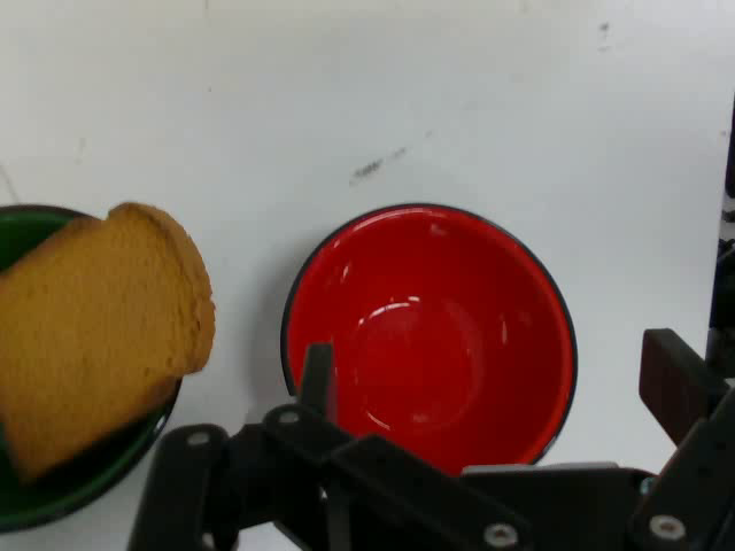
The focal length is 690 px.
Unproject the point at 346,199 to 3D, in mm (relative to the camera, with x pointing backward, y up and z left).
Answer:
(-460, 50, 15)

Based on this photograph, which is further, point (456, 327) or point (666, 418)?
point (456, 327)

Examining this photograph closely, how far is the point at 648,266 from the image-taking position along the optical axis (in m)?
0.474

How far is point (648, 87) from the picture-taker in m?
0.527

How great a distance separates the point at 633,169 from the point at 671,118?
2.27 inches

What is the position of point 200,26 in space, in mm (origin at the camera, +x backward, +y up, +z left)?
(-492, 174, 118)

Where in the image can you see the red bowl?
(431, 335)

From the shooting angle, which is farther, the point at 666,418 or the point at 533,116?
the point at 533,116

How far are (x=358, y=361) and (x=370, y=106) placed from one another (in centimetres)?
18.5

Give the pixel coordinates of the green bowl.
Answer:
(82,488)

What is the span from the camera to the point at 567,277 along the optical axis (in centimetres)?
46.3

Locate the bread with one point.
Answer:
[98,328]

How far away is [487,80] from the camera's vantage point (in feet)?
1.668

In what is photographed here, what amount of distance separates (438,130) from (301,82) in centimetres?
10.1

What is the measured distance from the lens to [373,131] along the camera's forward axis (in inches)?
18.91

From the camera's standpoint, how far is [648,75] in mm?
532

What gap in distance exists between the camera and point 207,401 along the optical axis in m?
0.402

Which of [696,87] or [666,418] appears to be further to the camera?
[696,87]

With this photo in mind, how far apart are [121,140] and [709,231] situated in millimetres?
404

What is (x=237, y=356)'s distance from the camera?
41.4 centimetres
